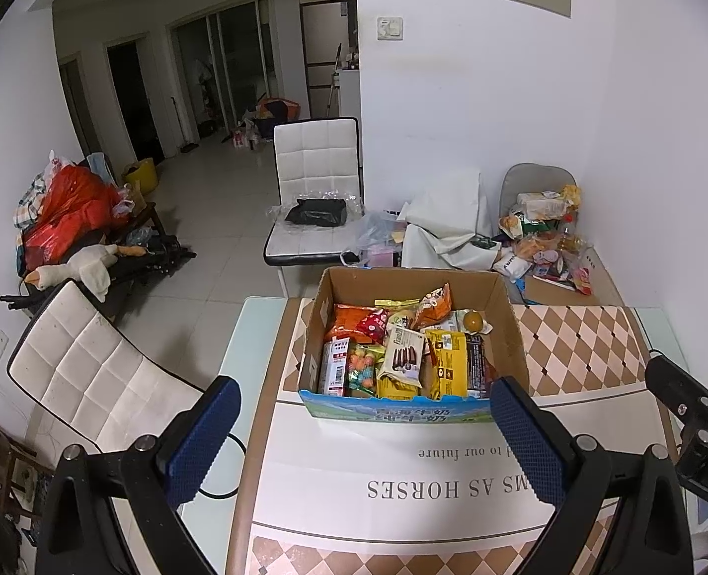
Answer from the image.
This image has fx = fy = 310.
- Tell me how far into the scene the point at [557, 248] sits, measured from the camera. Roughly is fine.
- 99cm
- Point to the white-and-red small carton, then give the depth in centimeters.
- [337, 366], 49cm
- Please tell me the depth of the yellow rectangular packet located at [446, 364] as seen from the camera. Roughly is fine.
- 47cm
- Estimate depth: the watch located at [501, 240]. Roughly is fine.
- Watch not visible
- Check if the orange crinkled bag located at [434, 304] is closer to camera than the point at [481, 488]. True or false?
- False
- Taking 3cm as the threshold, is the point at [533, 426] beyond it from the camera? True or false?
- True
